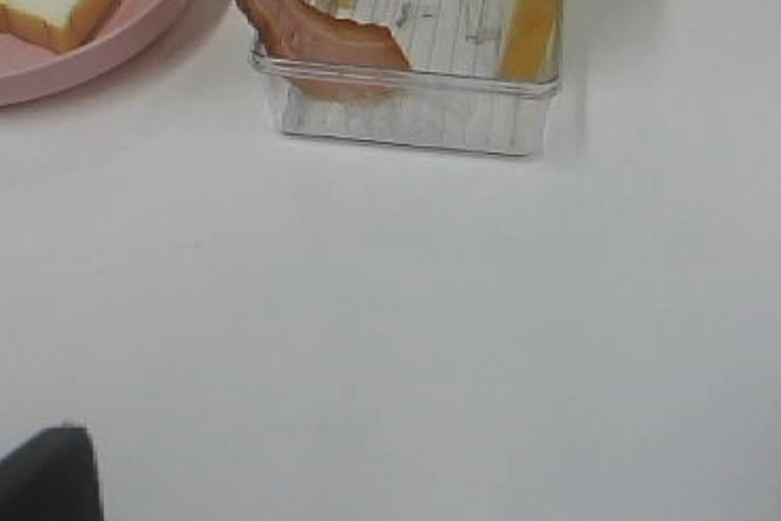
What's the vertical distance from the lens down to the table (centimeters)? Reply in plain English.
The lens's height over the table is 35.0 centimetres.
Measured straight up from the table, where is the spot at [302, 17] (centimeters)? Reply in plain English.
The spot at [302, 17] is 3.9 centimetres above the table.
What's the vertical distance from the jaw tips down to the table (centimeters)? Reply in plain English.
The tool tip's height over the table is 23.7 centimetres.
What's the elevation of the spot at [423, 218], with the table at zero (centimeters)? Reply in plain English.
Relative to the table, the height of the spot at [423, 218] is 0.0 centimetres.
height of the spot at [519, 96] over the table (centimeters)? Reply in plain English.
Measured up from the table, the spot at [519, 96] is at 4.2 centimetres.
